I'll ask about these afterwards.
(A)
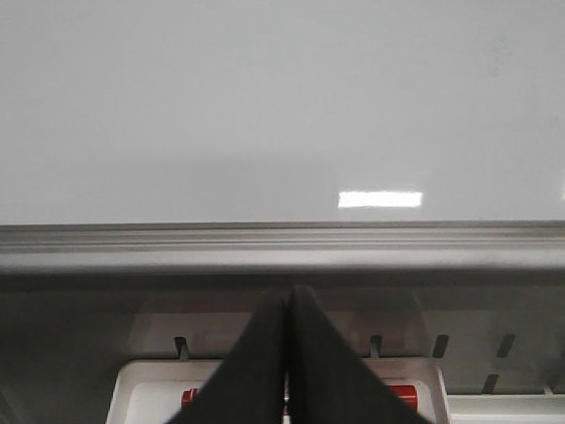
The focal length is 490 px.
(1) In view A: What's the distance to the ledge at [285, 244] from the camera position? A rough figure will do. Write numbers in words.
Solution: twenty centimetres
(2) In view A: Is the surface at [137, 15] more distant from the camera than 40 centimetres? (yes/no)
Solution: no
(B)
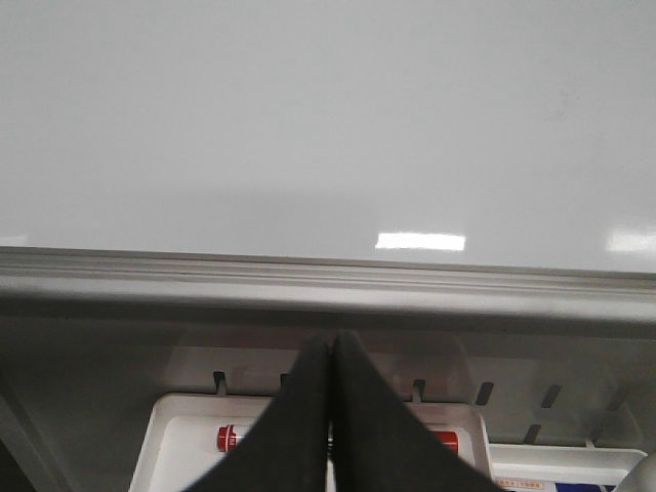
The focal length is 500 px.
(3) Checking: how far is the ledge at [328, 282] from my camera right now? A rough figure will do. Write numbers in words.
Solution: twenty centimetres
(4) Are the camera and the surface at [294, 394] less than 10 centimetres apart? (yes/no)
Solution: yes
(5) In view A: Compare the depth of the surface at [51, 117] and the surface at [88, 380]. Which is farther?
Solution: the surface at [88, 380]
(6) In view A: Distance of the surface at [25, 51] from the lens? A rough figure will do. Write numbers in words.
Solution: twenty centimetres
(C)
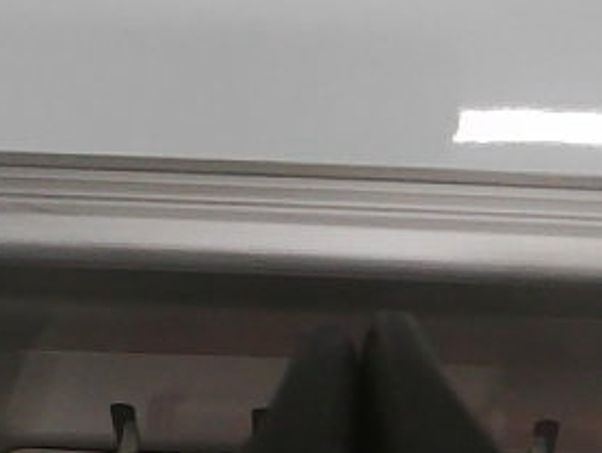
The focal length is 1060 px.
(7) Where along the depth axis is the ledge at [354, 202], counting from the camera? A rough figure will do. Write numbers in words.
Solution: twenty centimetres
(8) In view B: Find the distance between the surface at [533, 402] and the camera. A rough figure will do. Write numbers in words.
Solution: thirty-one centimetres
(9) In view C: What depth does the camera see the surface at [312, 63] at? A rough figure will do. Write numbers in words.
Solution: twenty centimetres
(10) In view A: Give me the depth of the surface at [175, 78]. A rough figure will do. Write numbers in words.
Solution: twenty centimetres
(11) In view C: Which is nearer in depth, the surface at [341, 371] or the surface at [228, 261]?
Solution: the surface at [341, 371]
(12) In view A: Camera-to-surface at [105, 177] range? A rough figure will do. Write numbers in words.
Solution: twenty centimetres
